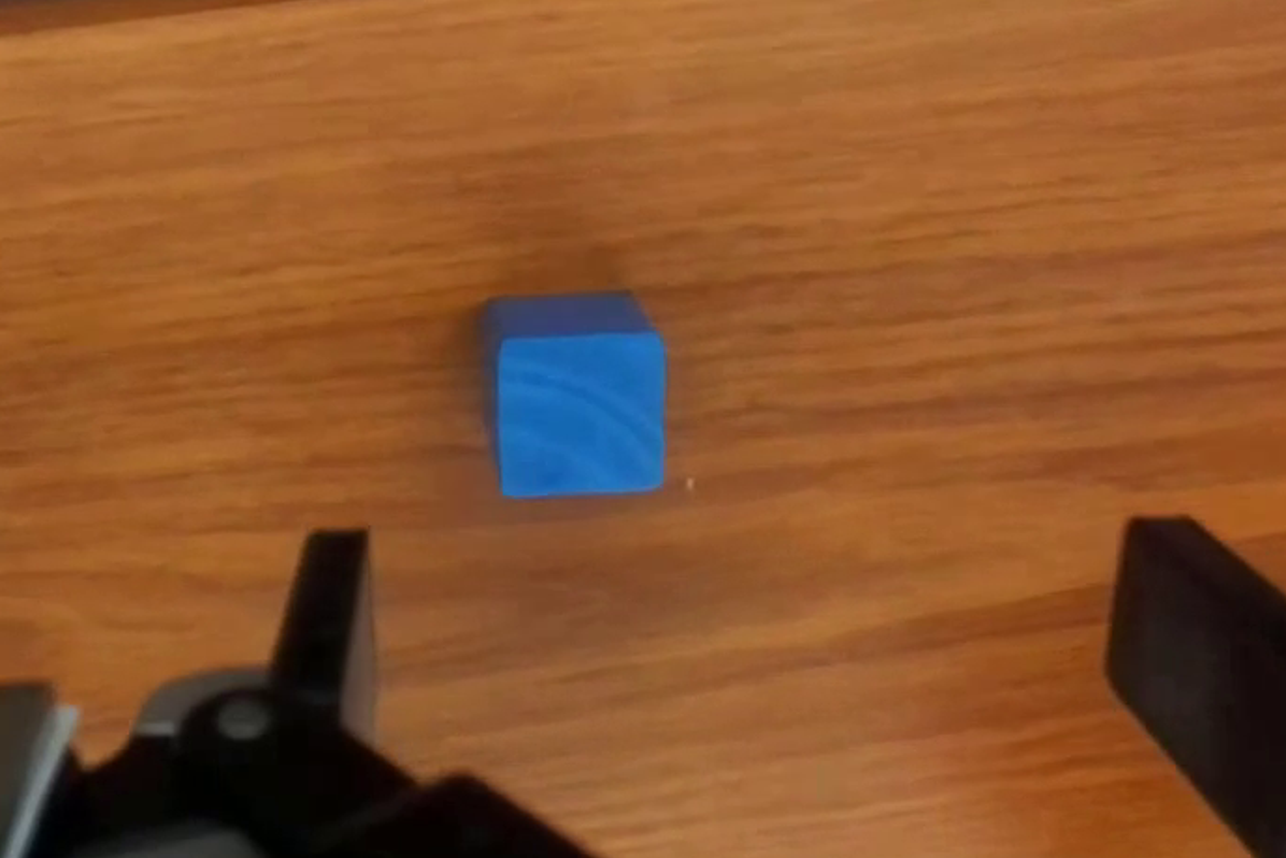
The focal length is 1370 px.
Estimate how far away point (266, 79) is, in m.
0.25
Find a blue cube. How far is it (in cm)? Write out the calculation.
Position in the image: (571, 343)
Opposite edges: (486, 399), (663, 391)
Apparent size = √((663 - 486)² + (399 - 391)²) = 177 px
True size ≈ 3.0 cm
Depth = focal length · true size / apparent size = 1370 · 3.0 / 177 = 23.2 cm
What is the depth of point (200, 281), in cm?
26.0
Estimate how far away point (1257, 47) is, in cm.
26.1
